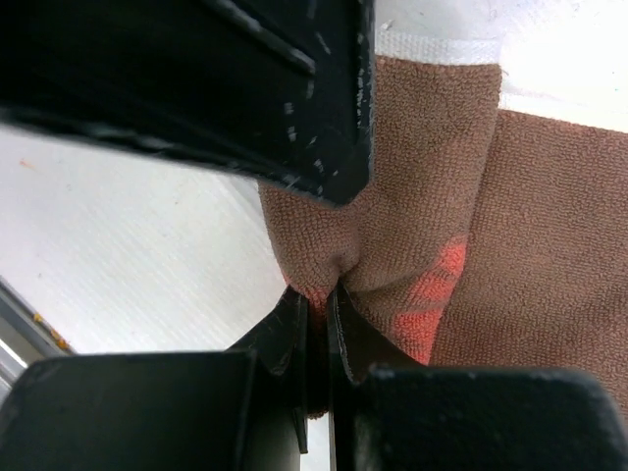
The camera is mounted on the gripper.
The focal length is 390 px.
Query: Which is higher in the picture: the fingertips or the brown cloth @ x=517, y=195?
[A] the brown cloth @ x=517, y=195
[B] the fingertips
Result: [A] the brown cloth @ x=517, y=195
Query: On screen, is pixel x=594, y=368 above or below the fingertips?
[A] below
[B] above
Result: [A] below
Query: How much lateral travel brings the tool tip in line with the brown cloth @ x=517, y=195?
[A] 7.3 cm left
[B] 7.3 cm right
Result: [B] 7.3 cm right
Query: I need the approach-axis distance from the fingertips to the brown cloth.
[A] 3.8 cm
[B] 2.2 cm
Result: [B] 2.2 cm
